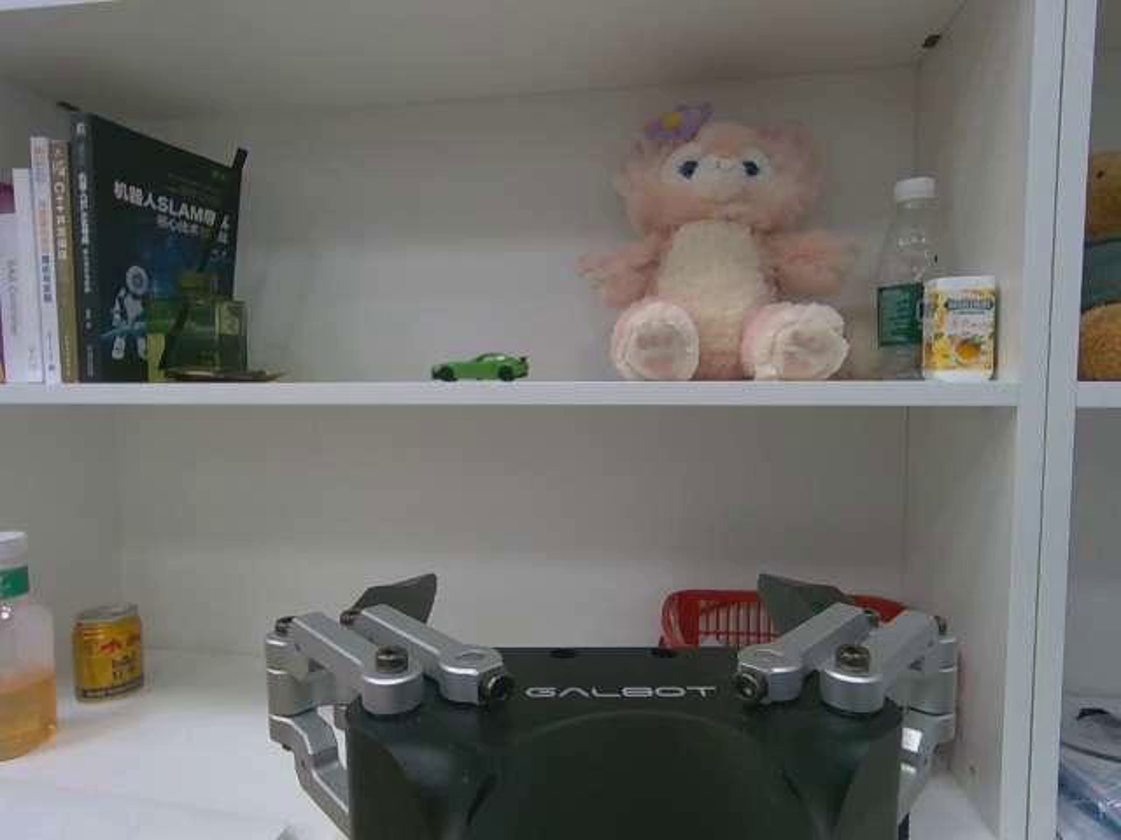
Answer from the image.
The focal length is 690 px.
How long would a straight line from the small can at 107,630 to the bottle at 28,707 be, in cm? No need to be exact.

11

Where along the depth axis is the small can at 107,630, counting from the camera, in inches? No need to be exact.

29

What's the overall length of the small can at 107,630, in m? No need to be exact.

0.10

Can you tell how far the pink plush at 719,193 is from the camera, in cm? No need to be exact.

62

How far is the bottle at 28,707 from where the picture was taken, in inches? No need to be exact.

25

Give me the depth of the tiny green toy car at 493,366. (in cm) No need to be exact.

57

